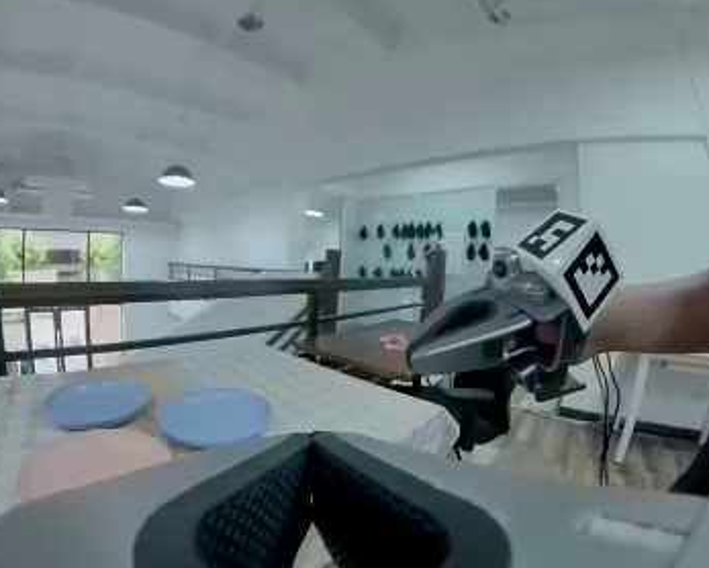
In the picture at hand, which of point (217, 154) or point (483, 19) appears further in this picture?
point (217, 154)

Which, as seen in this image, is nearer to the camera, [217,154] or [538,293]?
[538,293]

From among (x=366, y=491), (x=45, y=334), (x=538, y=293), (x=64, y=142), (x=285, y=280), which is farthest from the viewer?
(x=45, y=334)

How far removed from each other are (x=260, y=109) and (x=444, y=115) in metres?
2.67

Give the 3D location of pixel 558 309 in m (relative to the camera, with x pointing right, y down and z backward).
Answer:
(0.158, 0.020, -0.222)

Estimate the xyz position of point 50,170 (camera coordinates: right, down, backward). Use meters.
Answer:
(-4.960, -1.885, -3.494)

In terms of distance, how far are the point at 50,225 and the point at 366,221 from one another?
17.937ft

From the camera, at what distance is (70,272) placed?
162.98 inches

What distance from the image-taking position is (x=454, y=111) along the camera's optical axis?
8.917ft

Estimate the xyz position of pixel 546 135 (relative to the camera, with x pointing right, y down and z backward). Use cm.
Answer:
(162.7, -120.8, -227.2)

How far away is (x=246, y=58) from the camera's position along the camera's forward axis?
2.86m

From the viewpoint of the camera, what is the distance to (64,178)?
3672 mm

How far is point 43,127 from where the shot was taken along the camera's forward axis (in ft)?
8.99

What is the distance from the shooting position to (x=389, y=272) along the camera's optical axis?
5.03m

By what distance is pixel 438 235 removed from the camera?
4464mm

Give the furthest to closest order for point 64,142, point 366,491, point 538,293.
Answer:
point 64,142 > point 538,293 > point 366,491

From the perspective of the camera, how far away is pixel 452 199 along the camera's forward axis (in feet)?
14.01

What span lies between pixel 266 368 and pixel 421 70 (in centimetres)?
320.7

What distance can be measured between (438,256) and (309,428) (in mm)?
2368

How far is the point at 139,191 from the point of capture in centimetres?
474.6

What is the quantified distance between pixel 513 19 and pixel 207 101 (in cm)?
367.6

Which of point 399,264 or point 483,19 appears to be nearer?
point 483,19

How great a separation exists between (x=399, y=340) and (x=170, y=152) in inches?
197.31
